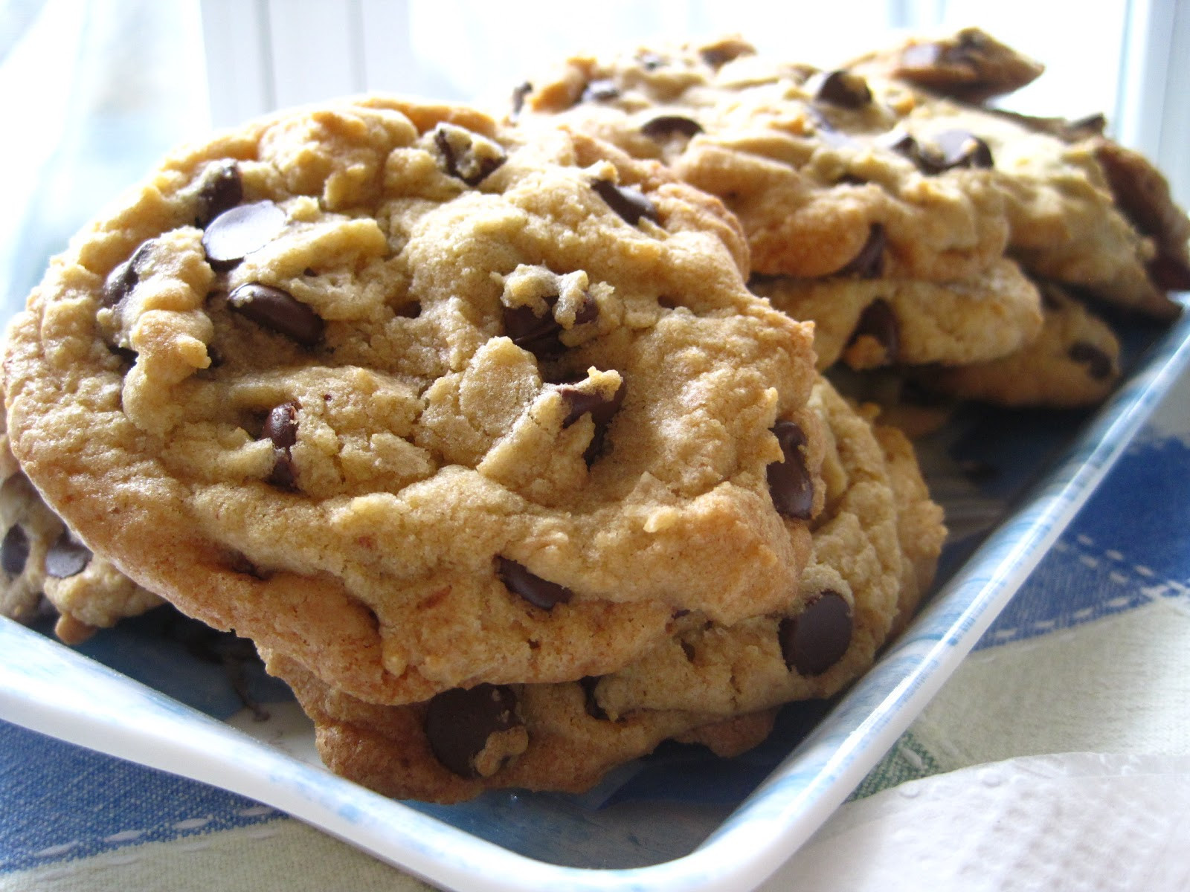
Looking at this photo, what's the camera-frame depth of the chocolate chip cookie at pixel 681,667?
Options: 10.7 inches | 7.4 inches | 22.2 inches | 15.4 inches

7.4 inches

